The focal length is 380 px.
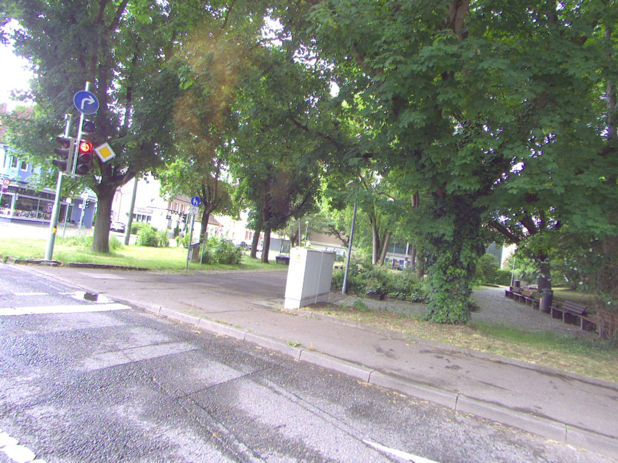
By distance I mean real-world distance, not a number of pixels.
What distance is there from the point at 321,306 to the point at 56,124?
41.5 feet

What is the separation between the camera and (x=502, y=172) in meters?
8.01

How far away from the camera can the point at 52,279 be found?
8806mm

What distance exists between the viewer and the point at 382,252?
41570 mm

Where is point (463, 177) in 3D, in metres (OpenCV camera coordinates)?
(2.69, -0.90, 6.53)

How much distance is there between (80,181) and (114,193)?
1235 millimetres

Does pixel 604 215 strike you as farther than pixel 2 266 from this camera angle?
No

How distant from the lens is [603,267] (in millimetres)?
7037

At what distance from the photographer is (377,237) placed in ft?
138

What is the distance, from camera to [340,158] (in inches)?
392

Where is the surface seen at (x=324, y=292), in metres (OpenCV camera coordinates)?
(0.41, 1.53, 9.89)

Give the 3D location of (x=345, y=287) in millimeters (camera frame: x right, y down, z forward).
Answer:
(1396, 2040, 14298)

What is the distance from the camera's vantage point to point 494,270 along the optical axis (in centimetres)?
4251

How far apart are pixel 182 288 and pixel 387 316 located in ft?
17.9

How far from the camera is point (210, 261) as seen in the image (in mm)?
19614

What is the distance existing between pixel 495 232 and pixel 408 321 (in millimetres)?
26766

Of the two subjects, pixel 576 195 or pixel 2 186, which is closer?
pixel 576 195

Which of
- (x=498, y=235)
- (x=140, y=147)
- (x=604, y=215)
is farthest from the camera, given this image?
(x=498, y=235)

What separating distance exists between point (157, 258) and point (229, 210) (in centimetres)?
1347

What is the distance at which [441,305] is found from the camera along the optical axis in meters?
8.38

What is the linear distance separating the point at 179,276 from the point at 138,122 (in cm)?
502

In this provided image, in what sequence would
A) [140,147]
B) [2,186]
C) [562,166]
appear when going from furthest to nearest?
[2,186] > [140,147] > [562,166]

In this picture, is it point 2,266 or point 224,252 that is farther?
point 224,252
